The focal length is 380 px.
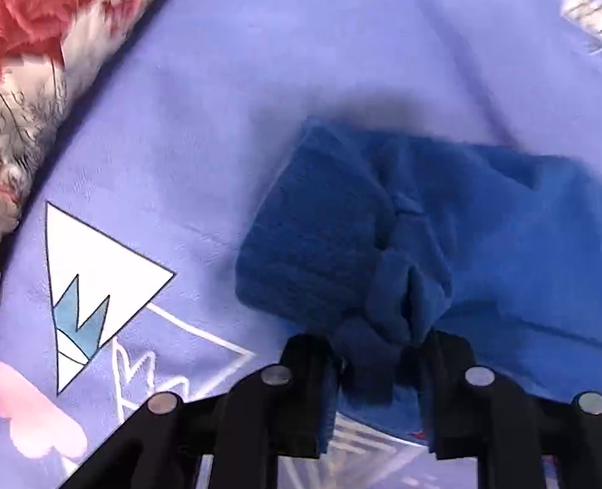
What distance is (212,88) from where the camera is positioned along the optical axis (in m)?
0.216

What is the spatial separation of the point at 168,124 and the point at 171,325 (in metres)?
0.116

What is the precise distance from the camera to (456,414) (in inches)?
2.61

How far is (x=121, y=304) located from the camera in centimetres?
20.1

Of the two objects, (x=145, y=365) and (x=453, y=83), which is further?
(x=453, y=83)

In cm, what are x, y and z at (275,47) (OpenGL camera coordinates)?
(-2.1, 12.6, -22.1)

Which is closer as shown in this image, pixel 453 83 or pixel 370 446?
pixel 370 446

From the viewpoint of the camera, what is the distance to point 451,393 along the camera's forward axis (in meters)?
0.071

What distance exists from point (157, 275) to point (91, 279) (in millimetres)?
44

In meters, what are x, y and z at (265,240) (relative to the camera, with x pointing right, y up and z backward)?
(-0.014, 0.001, -0.150)

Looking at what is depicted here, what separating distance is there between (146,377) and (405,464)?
0.157m

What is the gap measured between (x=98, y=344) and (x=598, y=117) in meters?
0.396

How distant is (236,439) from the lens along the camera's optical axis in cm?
6.2

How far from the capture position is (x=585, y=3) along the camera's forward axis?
0.217 meters

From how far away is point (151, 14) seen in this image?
0.215 metres

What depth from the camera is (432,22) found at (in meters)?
0.224

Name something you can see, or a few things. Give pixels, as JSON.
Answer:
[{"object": "blue waistband", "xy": [393, 298]}]
